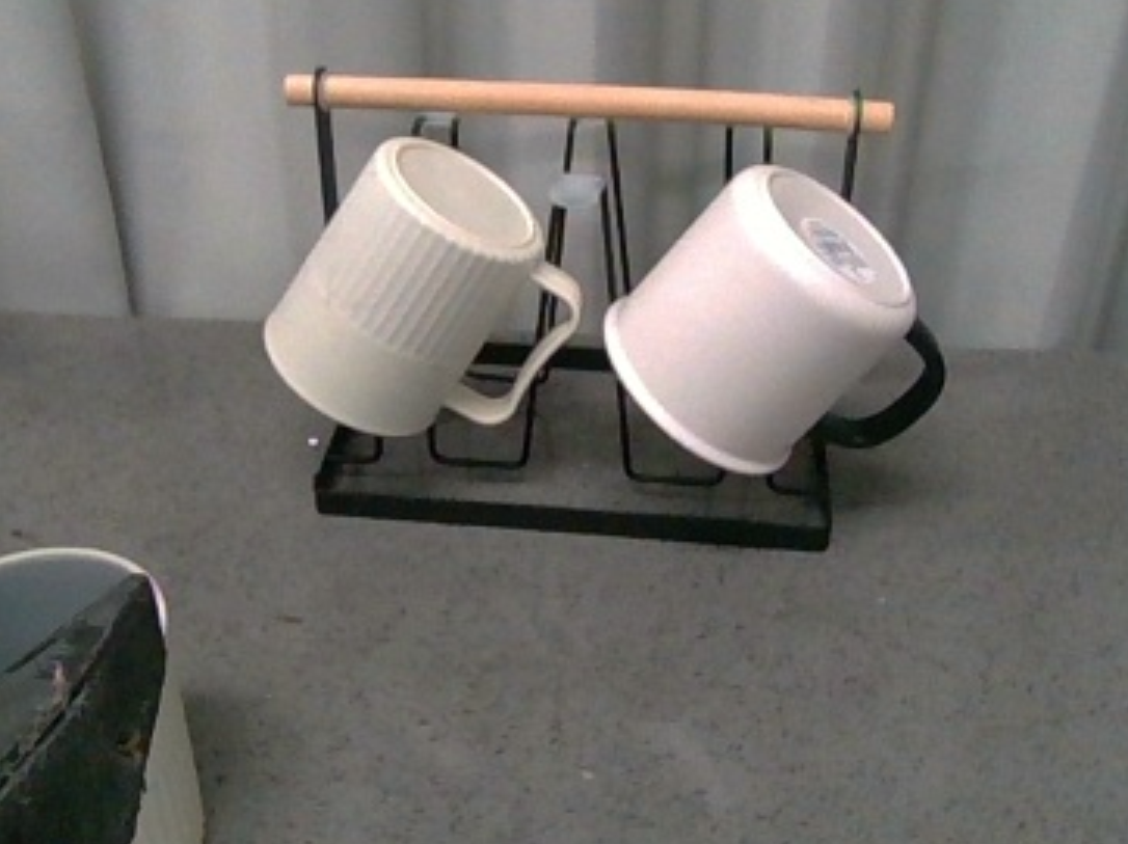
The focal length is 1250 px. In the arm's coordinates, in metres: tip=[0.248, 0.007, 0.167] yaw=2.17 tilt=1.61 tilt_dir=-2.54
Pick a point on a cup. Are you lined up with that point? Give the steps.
Cup: pixel (431, 244)
Going straight down, the gripper lands: below the image
Gap right in the image ≈ -0.056 m
Gap up in the image ≈ 0.341 m
Image right, in the arm's axes = (cos(yaw), sin(yaw)) = (cos(2.17), sin(2.17)) = (-0.564, 0.826)
Image up, in the arm's axes = (-sin(yaw), cos(yaw)) = (-0.826, -0.564)
Move = gap right × image right + gap up × image up = -0.056 × (-0.564, 0.826) + 0.341 × (-0.826, -0.564) = (-0.250, -0.239) m
Target = tip + move = (0.248, 0.007) + (-0.250, -0.239) = (-0.002, -0.232) m
Distance to move = √((-0.250)² + (-0.239)²) = 0.346 m
Lined up (within 0.02 m)? 0.346 ≥ 0.02, so no
